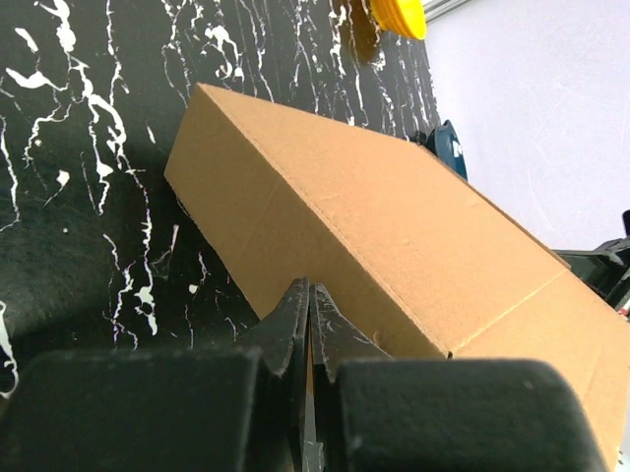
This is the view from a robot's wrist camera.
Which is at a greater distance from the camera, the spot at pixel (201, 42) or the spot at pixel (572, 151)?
spot at pixel (572, 151)
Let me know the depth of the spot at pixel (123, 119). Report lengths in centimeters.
21.5
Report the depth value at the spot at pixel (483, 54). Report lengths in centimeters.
77.7
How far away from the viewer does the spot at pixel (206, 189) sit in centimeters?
19.7
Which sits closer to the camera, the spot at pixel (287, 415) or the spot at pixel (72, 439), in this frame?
spot at pixel (72, 439)
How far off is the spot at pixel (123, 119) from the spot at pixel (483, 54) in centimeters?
78.6
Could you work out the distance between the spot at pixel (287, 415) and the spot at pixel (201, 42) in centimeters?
28.2
